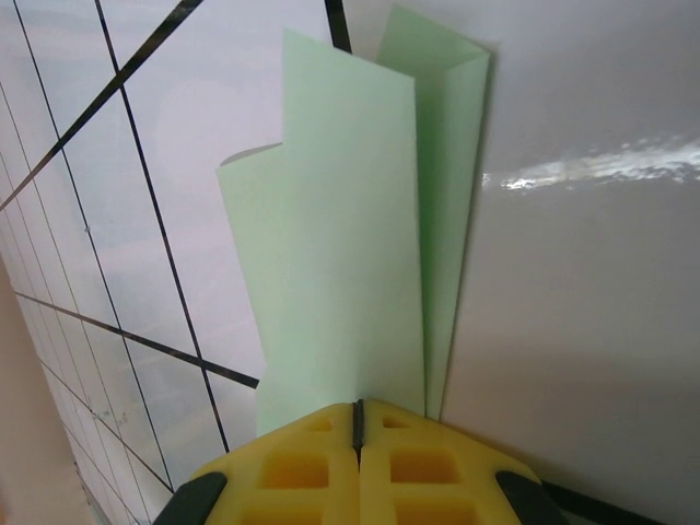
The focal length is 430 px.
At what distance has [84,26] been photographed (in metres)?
0.15

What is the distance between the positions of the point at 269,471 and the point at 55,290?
0.36 meters

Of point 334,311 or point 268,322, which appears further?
point 268,322

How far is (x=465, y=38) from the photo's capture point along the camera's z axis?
5.6 centimetres

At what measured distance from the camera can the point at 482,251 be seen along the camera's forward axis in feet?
0.21

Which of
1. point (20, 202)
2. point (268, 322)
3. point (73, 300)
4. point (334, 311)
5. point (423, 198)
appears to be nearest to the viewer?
point (423, 198)

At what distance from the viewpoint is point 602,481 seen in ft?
0.20

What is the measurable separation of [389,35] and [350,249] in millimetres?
36

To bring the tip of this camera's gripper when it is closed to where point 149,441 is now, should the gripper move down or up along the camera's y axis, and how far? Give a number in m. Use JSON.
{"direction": "down", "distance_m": 0.070}

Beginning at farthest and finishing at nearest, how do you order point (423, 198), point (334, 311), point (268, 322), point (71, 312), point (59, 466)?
point (59, 466), point (71, 312), point (268, 322), point (334, 311), point (423, 198)

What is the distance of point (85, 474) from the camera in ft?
2.01

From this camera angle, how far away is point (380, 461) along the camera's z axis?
2.61 inches

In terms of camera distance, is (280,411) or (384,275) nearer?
(384,275)

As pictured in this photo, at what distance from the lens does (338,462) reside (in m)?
0.07

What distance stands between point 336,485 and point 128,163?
0.14 m

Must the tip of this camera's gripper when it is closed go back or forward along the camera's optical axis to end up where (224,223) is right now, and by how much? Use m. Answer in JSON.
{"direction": "forward", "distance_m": 0.023}

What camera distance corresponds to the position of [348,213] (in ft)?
0.26

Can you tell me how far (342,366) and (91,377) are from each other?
33.0cm

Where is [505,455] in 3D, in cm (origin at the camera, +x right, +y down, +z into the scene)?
(2.4, 2.9, 6.7)

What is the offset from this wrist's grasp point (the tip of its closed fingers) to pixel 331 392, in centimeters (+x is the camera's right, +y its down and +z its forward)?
(-0.6, -0.6, 0.6)

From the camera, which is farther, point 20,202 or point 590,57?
point 20,202

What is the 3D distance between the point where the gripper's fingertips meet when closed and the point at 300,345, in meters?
0.02

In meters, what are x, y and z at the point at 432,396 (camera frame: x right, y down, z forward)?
(0.015, 0.024, 0.078)

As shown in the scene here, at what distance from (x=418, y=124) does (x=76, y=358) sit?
40.4 cm

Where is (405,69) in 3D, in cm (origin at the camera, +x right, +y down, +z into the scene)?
(0.8, -2.9, 6.3)

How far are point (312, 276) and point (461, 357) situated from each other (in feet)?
0.12

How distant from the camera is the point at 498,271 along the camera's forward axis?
0.06 m
